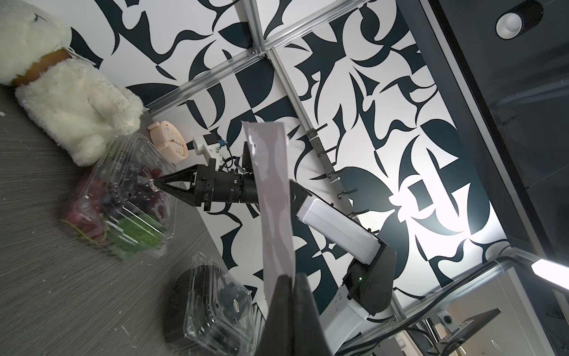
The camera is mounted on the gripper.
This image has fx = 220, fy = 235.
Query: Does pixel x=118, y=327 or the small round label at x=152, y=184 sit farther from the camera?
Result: the small round label at x=152, y=184
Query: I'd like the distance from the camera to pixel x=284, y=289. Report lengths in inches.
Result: about 3 inches
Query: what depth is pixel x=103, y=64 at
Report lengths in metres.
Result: about 0.49 metres
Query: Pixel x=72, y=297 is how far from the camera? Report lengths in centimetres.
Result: about 29 centimetres
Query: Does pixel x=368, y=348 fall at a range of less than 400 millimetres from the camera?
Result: nope
